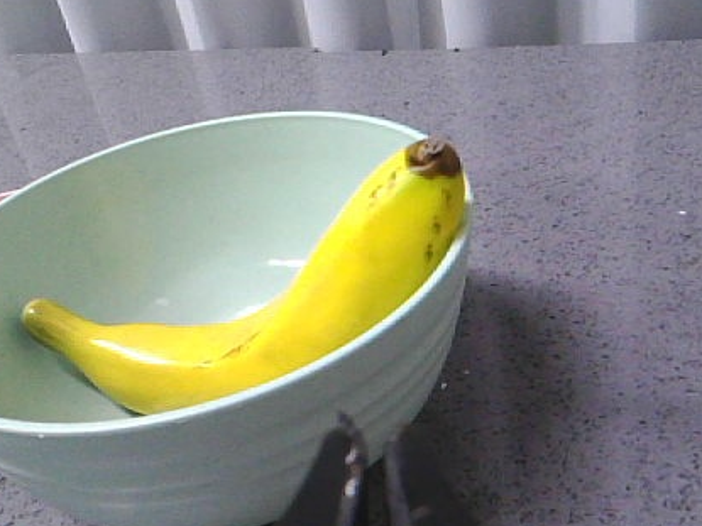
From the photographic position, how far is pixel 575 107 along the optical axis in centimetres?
54.8

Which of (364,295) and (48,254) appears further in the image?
(48,254)

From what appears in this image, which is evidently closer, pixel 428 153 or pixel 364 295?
pixel 428 153

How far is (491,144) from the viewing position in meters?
0.525

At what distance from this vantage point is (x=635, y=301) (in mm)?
367

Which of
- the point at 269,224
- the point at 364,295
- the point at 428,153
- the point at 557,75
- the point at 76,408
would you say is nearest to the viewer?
the point at 428,153

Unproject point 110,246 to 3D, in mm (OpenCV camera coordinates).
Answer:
(-107, -8, 371)

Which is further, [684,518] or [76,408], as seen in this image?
[76,408]

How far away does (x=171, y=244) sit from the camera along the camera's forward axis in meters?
0.381

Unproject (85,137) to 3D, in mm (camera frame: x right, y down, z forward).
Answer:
(-213, -100, 670)

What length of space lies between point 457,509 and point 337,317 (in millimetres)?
189

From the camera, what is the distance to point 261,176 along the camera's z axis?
0.376m

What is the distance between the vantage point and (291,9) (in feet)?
2.533

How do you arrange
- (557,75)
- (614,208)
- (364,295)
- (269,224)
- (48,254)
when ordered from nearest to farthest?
(364,295) < (48,254) < (269,224) < (614,208) < (557,75)

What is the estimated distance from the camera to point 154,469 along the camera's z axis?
0.735 feet

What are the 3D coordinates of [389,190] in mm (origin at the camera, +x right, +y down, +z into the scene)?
(12, -22, 253)

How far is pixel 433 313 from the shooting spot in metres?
0.246

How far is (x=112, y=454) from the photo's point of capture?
21.8 cm

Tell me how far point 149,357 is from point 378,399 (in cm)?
11.3

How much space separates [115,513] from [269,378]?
70 millimetres

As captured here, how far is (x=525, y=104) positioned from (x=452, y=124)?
5.4 cm

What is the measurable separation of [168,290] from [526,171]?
226 mm

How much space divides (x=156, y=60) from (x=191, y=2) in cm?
6.6
